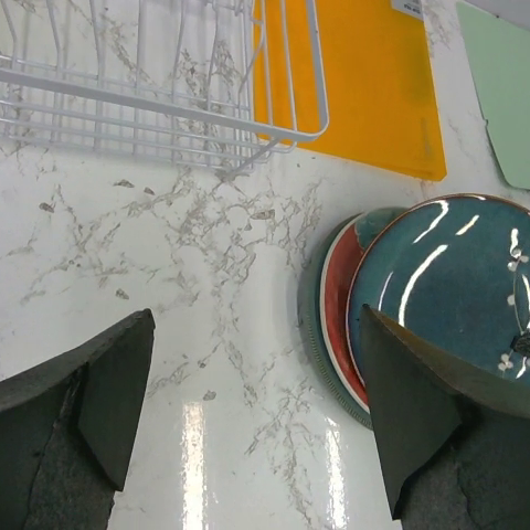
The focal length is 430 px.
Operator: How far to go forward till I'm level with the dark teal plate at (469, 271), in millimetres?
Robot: ~166 millimetres
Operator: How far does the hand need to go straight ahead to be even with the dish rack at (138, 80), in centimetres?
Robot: ~28.6 centimetres
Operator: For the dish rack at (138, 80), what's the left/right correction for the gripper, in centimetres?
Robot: Left 10.4 centimetres
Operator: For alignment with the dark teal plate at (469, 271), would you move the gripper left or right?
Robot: Right
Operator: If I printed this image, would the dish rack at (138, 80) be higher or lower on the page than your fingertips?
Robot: Higher
